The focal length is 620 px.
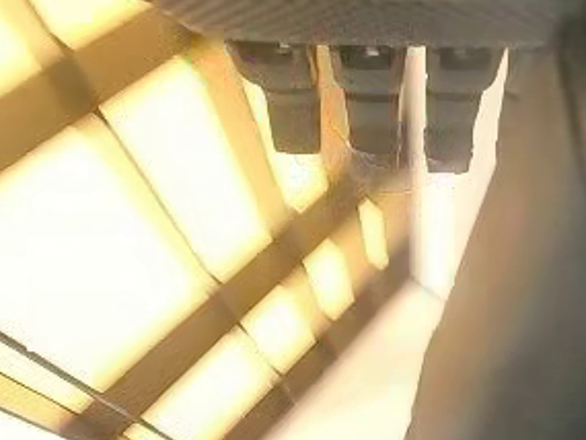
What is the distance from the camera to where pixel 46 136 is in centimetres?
79.1

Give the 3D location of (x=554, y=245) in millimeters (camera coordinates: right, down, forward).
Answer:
(25, 3, 57)

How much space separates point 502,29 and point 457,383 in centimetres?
4.3

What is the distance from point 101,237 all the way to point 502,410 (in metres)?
0.92

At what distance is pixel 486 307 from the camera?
6.9 cm

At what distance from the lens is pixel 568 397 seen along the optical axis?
63mm

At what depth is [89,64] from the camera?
76.9cm

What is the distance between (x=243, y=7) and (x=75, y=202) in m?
0.85

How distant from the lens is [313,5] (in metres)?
0.07

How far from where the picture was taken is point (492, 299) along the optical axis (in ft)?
0.22

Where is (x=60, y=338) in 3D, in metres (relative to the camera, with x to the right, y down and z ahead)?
(-0.328, 0.174, 1.025)

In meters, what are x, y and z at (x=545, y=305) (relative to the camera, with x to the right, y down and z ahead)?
(0.026, 0.009, 0.061)

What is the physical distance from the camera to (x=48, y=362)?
3.367 feet

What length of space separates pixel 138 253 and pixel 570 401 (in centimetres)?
99.2

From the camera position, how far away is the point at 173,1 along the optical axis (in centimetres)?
7.4

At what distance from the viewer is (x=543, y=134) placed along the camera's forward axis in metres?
0.06
